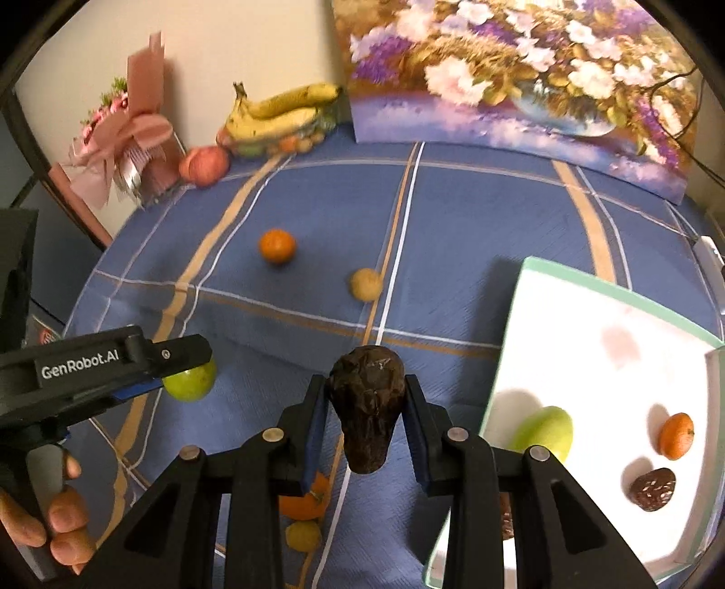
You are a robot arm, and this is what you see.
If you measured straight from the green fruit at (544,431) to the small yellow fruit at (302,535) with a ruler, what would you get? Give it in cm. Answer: ~15.0 cm
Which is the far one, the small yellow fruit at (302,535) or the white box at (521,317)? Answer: The white box lies farther out.
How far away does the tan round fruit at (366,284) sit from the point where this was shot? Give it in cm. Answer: Looks like 20.7 cm.
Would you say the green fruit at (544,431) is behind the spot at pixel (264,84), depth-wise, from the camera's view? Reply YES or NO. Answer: NO
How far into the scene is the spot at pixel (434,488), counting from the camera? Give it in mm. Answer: Somewhere near 64 mm.
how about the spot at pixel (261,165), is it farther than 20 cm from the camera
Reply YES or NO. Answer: YES
